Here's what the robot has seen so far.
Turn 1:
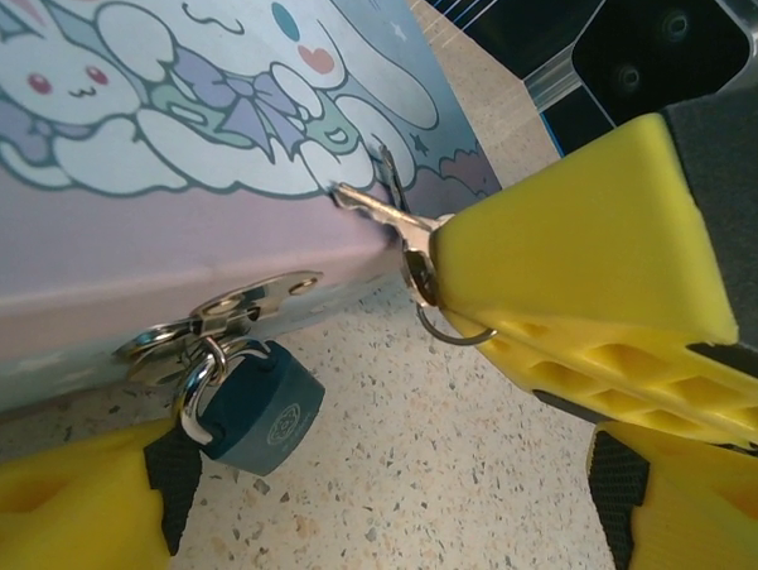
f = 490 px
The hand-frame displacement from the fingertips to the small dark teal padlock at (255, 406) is 0.026m left, 0.006m up and 0.004m forward.
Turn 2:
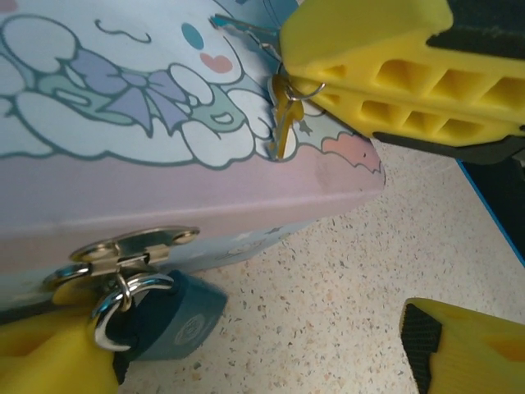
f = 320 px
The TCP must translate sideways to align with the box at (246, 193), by 0.004m left.
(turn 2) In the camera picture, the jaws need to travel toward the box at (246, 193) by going up.
